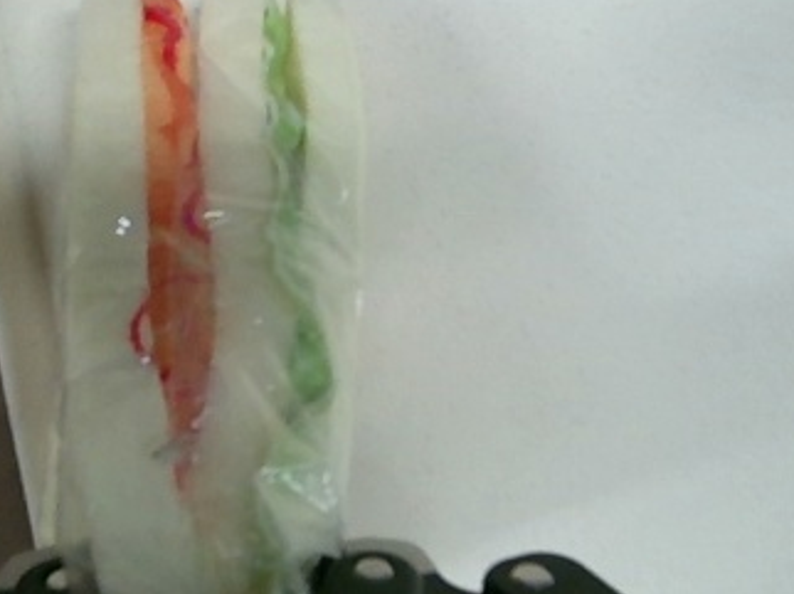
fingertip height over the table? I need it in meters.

0.070m

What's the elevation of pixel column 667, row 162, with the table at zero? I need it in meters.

0.000m

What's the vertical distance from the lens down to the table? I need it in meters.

0.222m

